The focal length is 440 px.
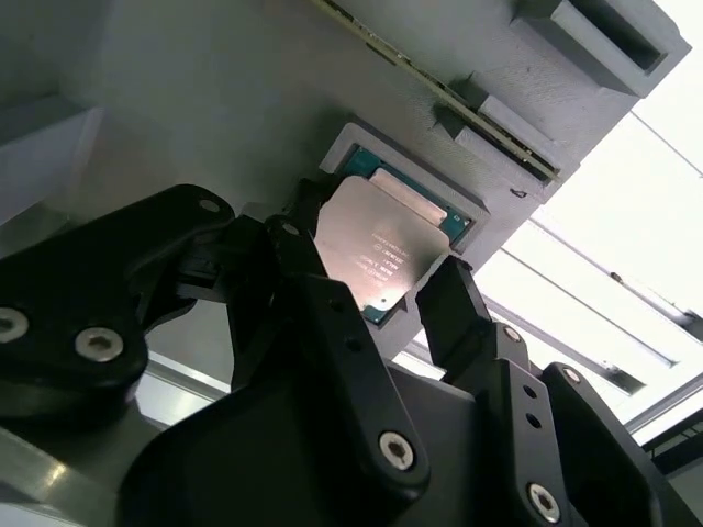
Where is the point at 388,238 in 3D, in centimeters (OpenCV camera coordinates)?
(1.3, -0.8, 14.5)

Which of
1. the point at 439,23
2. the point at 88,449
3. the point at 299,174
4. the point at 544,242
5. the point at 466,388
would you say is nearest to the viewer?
the point at 88,449

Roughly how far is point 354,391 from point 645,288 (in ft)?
0.56

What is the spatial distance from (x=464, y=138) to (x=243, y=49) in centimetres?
7.1

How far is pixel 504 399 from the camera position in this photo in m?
0.09

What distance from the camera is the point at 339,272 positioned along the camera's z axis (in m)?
0.15

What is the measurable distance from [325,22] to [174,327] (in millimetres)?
133

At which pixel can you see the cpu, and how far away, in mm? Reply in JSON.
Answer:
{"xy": [379, 247], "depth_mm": 147}

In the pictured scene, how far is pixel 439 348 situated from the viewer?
0.13 meters

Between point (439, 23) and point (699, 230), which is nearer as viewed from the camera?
point (439, 23)

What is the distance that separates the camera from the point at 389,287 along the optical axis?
0.509 feet

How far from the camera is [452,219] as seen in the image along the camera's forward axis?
5.71 inches

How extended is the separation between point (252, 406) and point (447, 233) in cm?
9.8

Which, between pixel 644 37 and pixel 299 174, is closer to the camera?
pixel 644 37

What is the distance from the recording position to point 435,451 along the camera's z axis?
74 millimetres

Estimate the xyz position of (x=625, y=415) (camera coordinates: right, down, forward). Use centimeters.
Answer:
(14.0, 7.8, 21.9)

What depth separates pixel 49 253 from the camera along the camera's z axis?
0.07m

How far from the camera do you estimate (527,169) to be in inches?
4.92
